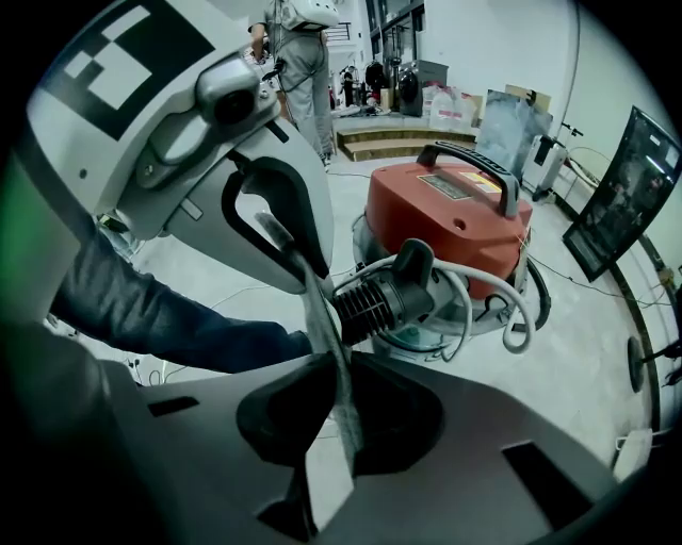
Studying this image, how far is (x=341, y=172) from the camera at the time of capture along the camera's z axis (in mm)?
1174

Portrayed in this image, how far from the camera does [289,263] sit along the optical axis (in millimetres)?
111

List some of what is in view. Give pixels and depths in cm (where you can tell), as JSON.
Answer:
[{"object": "red vacuum cleaner", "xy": [453, 223], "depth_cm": 11.9}, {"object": "thin grey dust bag", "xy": [324, 318], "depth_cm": 11.4}, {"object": "white cord", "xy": [520, 304]}, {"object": "black ribbed hose cuff", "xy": [383, 298], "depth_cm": 13.4}]

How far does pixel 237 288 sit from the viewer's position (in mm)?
687

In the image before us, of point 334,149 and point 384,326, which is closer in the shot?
point 384,326

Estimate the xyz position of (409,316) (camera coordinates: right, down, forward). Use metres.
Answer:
(0.060, 0.038, 0.138)

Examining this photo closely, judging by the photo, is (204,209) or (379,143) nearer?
(204,209)

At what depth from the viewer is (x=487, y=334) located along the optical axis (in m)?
0.43

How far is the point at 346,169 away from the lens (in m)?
1.20

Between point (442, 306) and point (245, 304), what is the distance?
0.73 m

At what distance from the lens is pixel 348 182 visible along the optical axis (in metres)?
1.07

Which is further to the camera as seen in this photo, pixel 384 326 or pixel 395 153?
pixel 395 153

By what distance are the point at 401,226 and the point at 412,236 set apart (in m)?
0.02

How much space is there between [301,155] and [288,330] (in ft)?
1.92

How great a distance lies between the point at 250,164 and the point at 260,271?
67mm

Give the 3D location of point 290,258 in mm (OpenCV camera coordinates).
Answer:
(-43, -13, 124)

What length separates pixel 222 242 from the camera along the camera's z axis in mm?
76

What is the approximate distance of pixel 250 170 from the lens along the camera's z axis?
0.08 metres
